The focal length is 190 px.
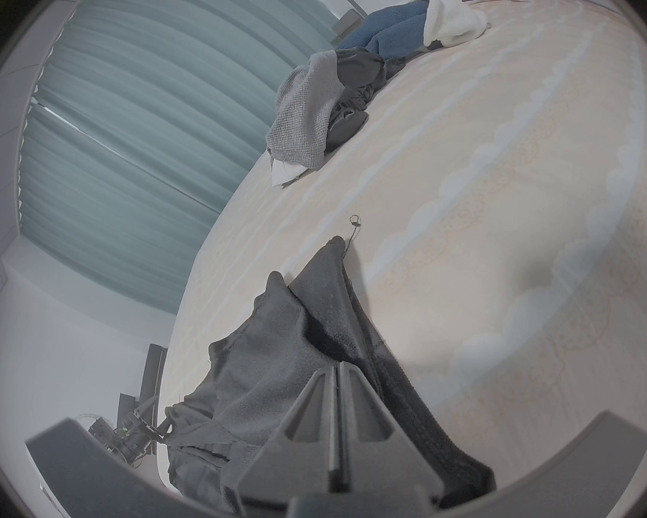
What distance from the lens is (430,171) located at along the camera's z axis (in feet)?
0.38

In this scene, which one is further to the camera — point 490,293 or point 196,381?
point 196,381

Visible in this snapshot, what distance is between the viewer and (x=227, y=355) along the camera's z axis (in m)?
0.17

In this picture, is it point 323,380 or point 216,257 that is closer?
point 323,380

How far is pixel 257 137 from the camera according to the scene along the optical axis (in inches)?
48.80

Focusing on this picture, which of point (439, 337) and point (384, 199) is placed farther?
point (384, 199)

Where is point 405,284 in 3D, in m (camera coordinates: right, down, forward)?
(0.044, 0.014, 0.099)

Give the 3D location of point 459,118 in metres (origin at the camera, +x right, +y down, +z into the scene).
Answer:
(0.107, -0.113, 0.113)

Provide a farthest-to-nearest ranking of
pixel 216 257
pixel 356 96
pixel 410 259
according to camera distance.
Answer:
pixel 216 257
pixel 356 96
pixel 410 259

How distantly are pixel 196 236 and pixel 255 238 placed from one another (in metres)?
1.65

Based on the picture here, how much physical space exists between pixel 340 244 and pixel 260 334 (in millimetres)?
102

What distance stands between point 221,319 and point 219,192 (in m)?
1.46

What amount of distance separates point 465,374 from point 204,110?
66.21 inches

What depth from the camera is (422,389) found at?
0.07m

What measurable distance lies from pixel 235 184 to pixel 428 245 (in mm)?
1623

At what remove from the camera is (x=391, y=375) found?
0.254 feet

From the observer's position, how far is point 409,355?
0.261ft

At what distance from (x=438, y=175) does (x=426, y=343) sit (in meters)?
0.10

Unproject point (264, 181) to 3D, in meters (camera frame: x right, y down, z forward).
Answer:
(-0.163, -0.216, 0.509)

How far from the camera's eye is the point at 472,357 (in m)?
0.06

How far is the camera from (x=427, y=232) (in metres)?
0.10

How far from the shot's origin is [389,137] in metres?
0.17

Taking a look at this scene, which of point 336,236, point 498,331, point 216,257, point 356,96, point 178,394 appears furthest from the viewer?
point 216,257
